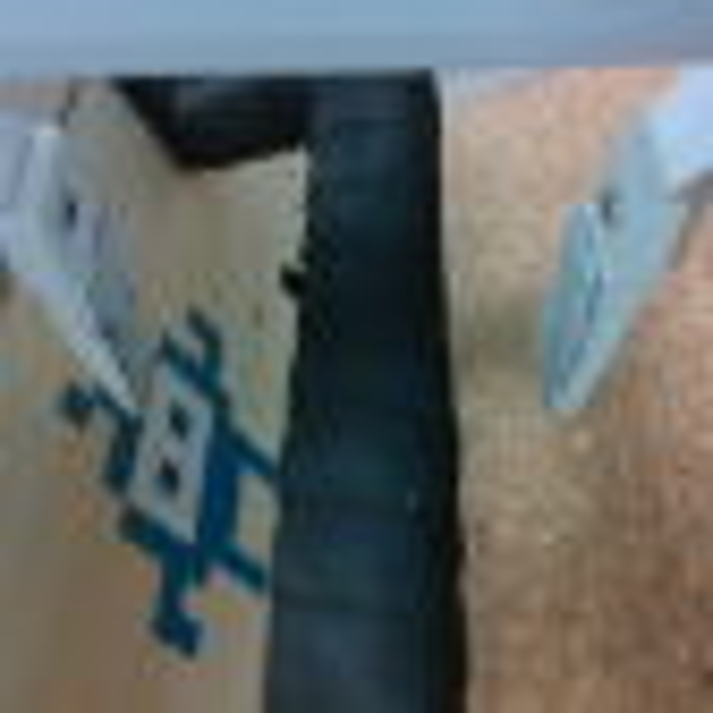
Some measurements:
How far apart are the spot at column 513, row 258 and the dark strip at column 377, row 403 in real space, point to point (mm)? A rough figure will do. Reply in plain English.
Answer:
Measured point to point, the spot at column 513, row 258 and the dark strip at column 377, row 403 are 222 mm apart.
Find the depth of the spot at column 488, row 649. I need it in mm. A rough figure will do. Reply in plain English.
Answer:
The image puts the spot at column 488, row 649 at a depth of 275 mm.
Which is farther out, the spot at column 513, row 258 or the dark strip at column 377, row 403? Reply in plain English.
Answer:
Of the pair the spot at column 513, row 258 and the dark strip at column 377, row 403, the one farther out is the spot at column 513, row 258.
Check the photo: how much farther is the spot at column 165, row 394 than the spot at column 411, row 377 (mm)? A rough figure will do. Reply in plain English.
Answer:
The extra depth of the spot at column 165, row 394 over the spot at column 411, row 377 is 70 mm.
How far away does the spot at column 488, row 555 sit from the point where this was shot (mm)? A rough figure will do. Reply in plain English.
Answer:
Judging by eye, the spot at column 488, row 555 is 293 mm from the camera.
